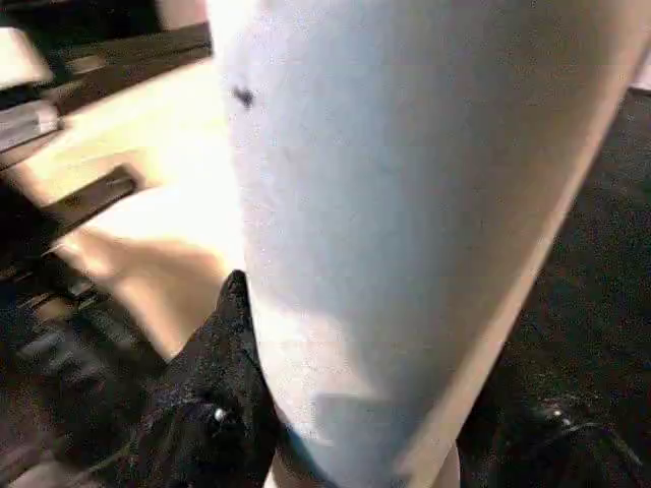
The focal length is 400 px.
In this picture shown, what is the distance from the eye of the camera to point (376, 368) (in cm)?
5.8

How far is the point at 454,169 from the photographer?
0.039 meters

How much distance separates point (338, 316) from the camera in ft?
0.175

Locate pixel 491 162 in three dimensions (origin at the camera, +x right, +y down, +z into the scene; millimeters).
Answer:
(16, -8, 39)

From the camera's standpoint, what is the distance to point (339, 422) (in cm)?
6.7

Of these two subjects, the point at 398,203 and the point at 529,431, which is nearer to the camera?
the point at 398,203

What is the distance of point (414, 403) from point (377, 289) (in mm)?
25

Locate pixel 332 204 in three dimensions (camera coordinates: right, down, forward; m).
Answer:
(0.001, -0.005, 0.044)

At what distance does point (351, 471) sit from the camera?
0.074m

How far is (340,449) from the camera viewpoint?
0.233ft

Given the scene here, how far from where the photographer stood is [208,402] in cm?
6.3

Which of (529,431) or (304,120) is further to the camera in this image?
(529,431)

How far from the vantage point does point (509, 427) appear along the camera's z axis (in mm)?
69

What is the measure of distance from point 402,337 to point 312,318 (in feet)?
0.040

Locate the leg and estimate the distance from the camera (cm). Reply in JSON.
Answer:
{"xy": [407, 204], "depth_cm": 4.2}

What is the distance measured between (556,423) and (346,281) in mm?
44
